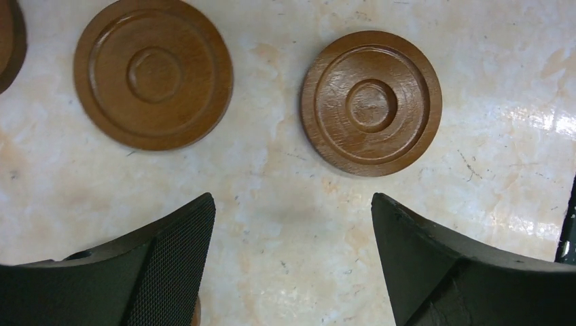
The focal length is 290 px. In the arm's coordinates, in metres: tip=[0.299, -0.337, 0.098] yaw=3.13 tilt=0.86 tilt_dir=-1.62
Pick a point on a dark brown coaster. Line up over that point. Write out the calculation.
Dark brown coaster: at (371, 109)
Where the gripper would land: (289, 187)
Offset right in the image ≈ 0.063 m
Offset up in the image ≈ 0.061 m
Image right, in the arm's axes = (cos(yaw), sin(yaw)) = (cos(3.13), sin(3.13)) = (-1.000, 0.012)
Image up, in the arm's axes = (-sin(yaw), cos(yaw)) = (-0.012, -1.000)
Move = offset right × image right + offset up × image up = 0.063 × (-1.000, 0.012) + 0.061 × (-0.012, -1.000) = (-0.064, -0.060) m
New position = tip + move = (0.299, -0.337) + (-0.064, -0.060) = (0.235, -0.397) m
Length of the move = √((-0.064)² + (-0.060)²) = 0.088 m
Lined up before the move (within 0.02 m)? 0.088 ≥ 0.02, so no
